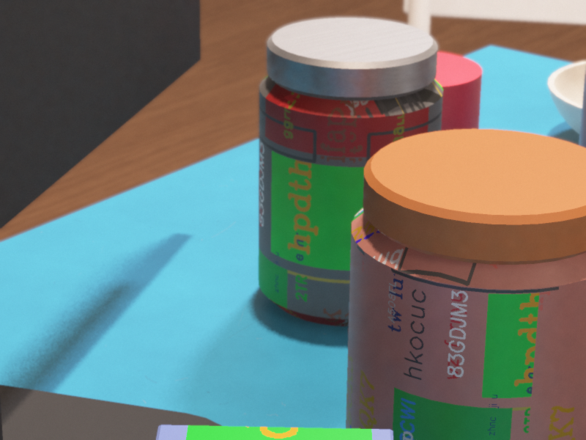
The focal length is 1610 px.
### Which one is farther, camera-wise: the spot at <500, 211> or the spot at <275, 61>?
A. the spot at <275, 61>
B. the spot at <500, 211>
A. the spot at <275, 61>

### Depth to the jar at <328, 145>, please.
A. 60 cm
B. 30 cm
C. 15 cm
A. 60 cm

### Looking at this photo, what's the depth of the spot at <520, 128>?
A. 358 cm
B. 176 cm
C. 86 cm
D. 729 cm
C. 86 cm

### Find the distance between the spot at <520, 128> and the jar at <328, 145>.
A. 40 cm
B. 56 cm
C. 28 cm
C. 28 cm

